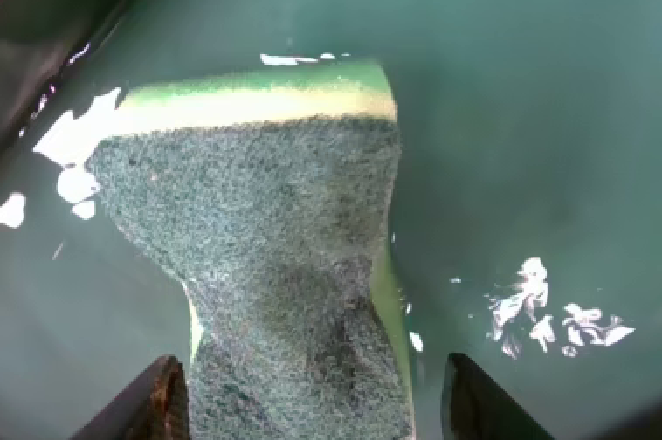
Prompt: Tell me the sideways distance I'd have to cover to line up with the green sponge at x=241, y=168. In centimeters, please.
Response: Maybe 1.1 centimeters to the left.

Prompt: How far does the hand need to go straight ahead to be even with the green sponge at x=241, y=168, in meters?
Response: Roughly 0.015 meters ahead of the tips.

